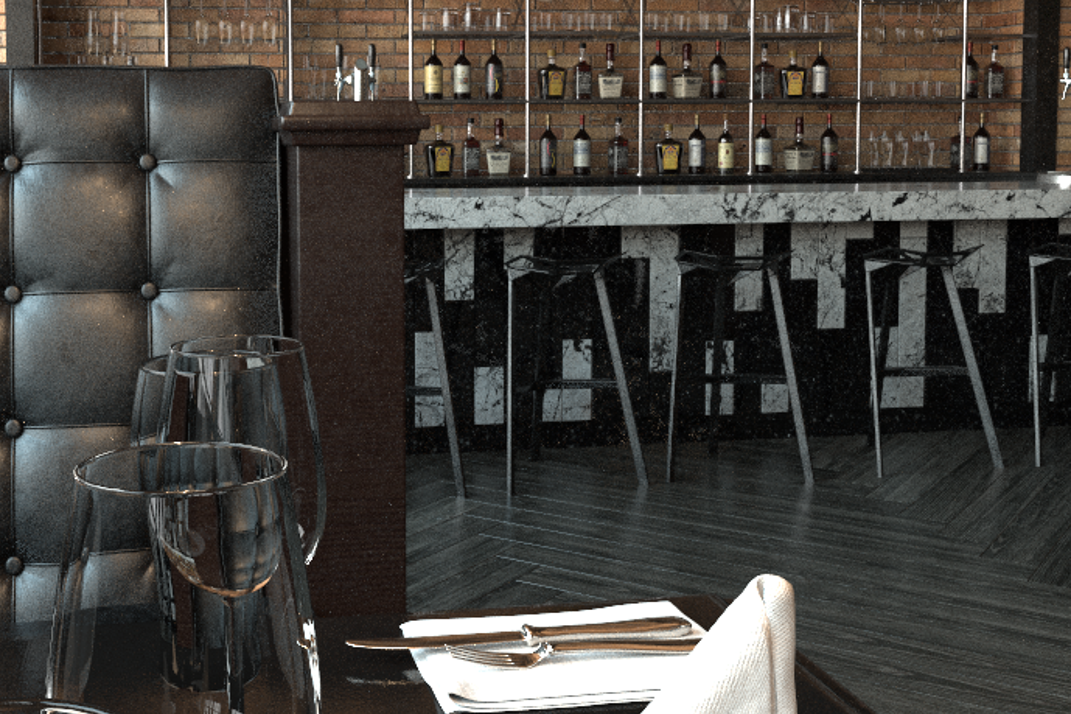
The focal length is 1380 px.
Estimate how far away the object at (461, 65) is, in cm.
668.7
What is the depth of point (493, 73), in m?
6.64
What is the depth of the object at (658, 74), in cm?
682.2
